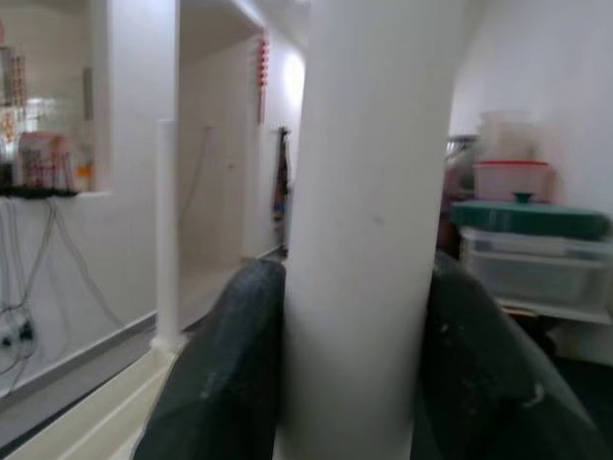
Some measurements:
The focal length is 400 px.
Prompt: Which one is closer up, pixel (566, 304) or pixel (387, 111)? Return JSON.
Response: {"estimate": "pixel (387, 111)"}

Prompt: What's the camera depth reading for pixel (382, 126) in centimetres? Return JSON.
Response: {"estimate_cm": 6.8}

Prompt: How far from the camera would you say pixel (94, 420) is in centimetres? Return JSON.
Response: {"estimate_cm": 46.7}

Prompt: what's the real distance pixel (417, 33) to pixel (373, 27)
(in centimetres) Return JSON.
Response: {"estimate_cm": 0.7}

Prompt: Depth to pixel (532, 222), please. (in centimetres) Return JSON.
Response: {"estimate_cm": 80.0}

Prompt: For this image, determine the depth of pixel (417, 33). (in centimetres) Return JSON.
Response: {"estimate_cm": 6.7}

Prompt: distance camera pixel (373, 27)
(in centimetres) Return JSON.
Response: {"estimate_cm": 6.7}

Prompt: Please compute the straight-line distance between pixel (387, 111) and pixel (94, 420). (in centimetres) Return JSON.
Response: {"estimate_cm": 53.4}

